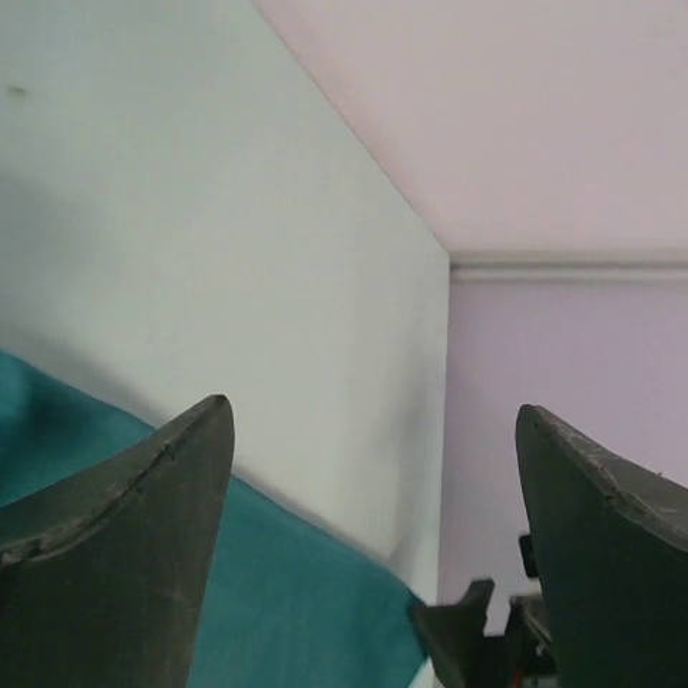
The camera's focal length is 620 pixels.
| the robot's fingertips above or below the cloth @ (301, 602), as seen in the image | above |
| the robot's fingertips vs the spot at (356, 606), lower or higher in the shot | higher |
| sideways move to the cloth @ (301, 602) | 4 centimeters to the left |
